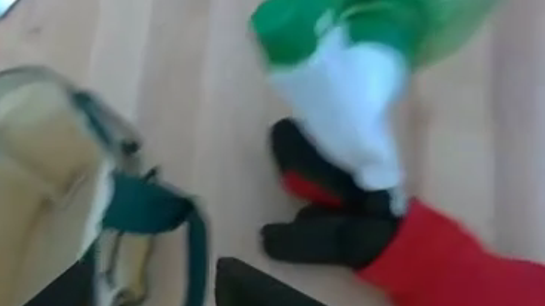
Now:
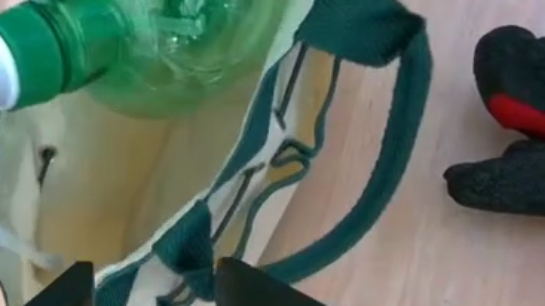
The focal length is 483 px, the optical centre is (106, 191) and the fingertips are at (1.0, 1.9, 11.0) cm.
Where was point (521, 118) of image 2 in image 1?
[305, 189]
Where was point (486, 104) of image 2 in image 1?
[282, 178]
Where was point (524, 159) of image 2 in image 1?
[312, 222]
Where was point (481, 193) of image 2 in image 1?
[289, 248]
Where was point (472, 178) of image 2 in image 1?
[280, 236]
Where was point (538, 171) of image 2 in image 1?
[320, 232]
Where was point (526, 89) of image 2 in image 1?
[307, 169]
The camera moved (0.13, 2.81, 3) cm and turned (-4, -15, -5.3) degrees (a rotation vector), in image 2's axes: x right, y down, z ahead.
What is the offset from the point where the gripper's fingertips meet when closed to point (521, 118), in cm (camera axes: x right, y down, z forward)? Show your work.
In image 1: (305, 189)
Lens distortion: small
Corrected for the turn = (305, 189) rotated by (4, 15, 5.3) degrees = (476, 180)
Disparity in y = 180 - 118 = 62 px
Pixels from centre = 180 - 191 = -11 px
Depth = (focal length * move down - pixels from centre * move ahead) / disparity = (483 * 2.81 - (-11) * 3) / 62 = (1357.23 - (-33)) / 62 = 1390.23 / 62 = 22.4 cm
Right of the camera ~ 19.6 cm
Down from the camera ~ -3.5 cm
From the fingertips = (right, down, depth) - fingertips = (19.6, -3.5, 22.4) - (1.0, 1.9, 11.0) = (18.6, -5.4, 11.4) cm
Between the fingers? no
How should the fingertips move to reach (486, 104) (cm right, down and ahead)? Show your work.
In image 1: (282, 178)
Lens distortion: small
Corrected for the turn = (282, 178) rotated by (4, 15, 5.3) degrees = (448, 165)
Disparity in y = 165 - 104 = 61 px
Pixels from centre = 165 - 191 = -26 px
Depth = (focal length * move down - pixels from centre * move ahead) / disparity = (483 * 2.81 - (-26) * 3) / 61 = (1357.23 - (-78)) / 61 = 1435.23 / 61 = 23.5 cm
Right of the camera ~ 18.7 cm
Down from the camera ~ -4.3 cm
From the fingertips = (right, down, depth) - fingertips = (18.7, -4.3, 23.5) - (1.0, 1.9, 11.0) = (17.7, -6.2, 12.5) cm
Between the fingers? no
